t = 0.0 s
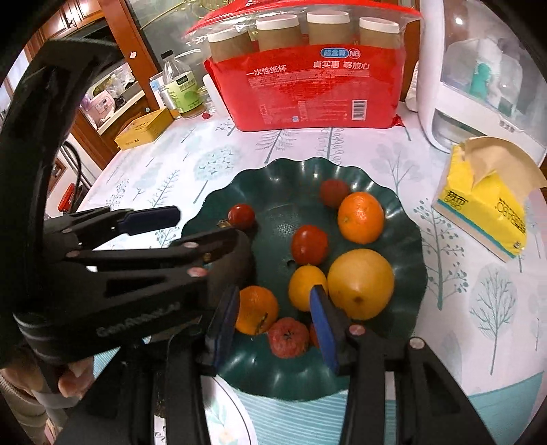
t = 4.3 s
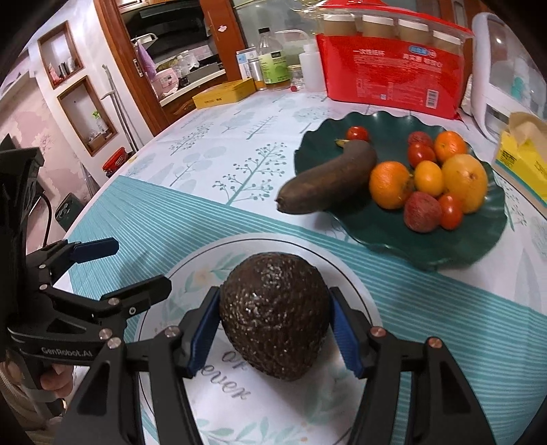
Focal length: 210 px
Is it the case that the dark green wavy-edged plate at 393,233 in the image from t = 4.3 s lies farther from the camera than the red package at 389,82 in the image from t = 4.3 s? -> no
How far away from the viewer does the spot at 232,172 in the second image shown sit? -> 0.255 m
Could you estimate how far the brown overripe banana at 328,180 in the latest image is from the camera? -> 0.134 m
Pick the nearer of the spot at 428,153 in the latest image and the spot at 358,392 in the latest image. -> the spot at 358,392 in the latest image
